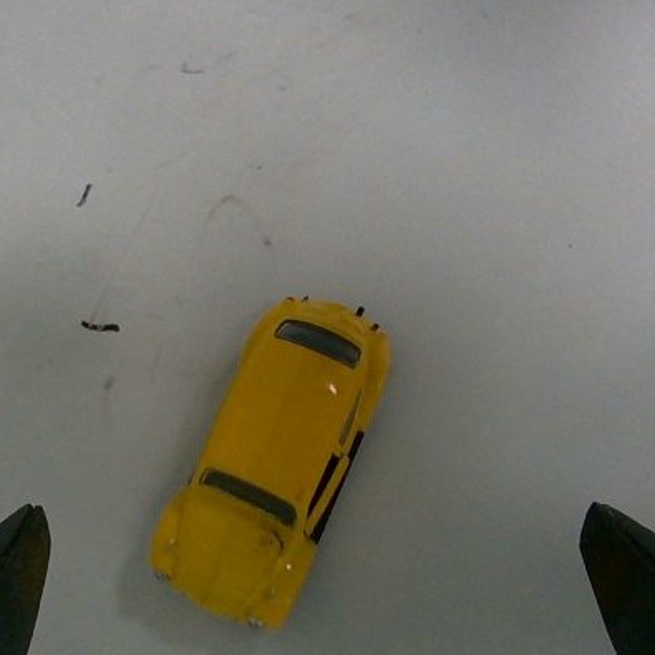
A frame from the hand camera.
The yellow beetle toy seen at 277,458 is approximately 4.0 centimeters in width.
In real life, the yellow beetle toy seen at 277,458 is about 9.5 centimeters long.
By my estimate, the yellow beetle toy seen at 277,458 is 17.4 centimeters from the camera.
